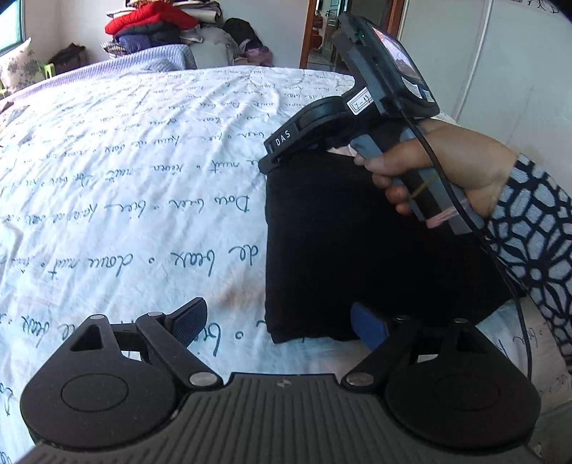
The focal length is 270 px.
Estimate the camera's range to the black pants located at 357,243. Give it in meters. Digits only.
0.203
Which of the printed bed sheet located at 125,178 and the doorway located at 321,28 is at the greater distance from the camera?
doorway
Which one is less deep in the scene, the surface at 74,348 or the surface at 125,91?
surface at 74,348
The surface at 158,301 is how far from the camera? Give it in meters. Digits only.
0.169
